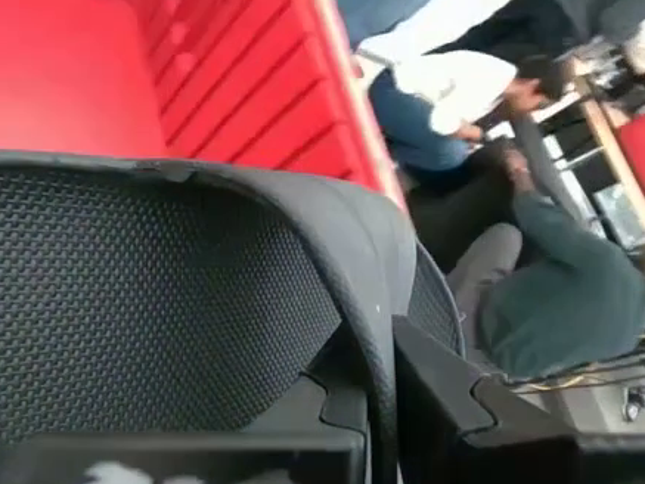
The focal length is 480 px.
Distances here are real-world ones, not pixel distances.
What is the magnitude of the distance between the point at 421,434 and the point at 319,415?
20 millimetres

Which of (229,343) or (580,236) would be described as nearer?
(229,343)

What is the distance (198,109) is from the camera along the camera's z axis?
1.233 feet

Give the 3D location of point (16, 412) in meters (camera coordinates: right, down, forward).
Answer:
(-0.071, 0.040, 0.110)

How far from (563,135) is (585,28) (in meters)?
0.689

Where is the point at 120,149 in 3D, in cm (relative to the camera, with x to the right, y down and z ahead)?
(-16.2, -7.4, 38.6)

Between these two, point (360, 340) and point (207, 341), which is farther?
point (207, 341)

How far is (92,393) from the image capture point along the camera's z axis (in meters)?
0.117

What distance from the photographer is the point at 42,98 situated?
1.182 feet

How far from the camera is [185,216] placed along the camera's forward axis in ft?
0.402

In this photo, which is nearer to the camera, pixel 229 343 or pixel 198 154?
pixel 229 343

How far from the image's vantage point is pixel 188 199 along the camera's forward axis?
122mm

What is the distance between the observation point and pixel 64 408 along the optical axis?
115 millimetres

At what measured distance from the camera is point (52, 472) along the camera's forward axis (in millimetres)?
35

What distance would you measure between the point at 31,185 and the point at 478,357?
1.582m

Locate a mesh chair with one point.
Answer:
[76, 279]

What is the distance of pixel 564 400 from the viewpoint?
242.7 cm

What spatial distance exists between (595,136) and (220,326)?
7.696 ft
